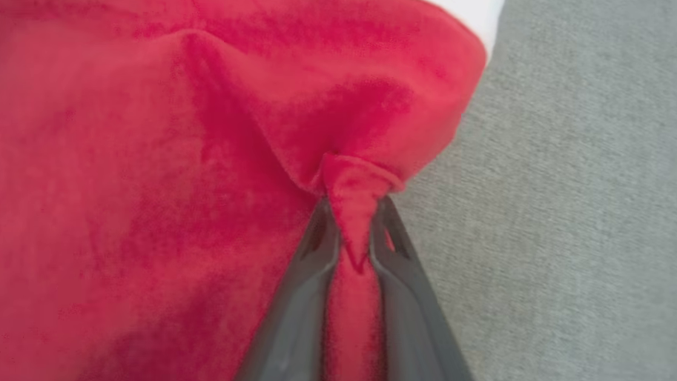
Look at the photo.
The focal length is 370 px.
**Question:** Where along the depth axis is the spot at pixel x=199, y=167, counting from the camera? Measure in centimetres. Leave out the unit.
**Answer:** 11.8

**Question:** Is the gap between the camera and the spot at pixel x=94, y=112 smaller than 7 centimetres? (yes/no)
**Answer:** No

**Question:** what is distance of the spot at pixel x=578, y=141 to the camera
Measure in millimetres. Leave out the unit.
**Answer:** 146

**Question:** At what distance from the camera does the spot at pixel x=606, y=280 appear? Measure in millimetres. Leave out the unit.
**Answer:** 139

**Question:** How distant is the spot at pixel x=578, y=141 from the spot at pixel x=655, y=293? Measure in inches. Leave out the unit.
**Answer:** 2.9

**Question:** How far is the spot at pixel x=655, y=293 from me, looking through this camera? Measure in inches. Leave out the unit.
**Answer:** 5.6

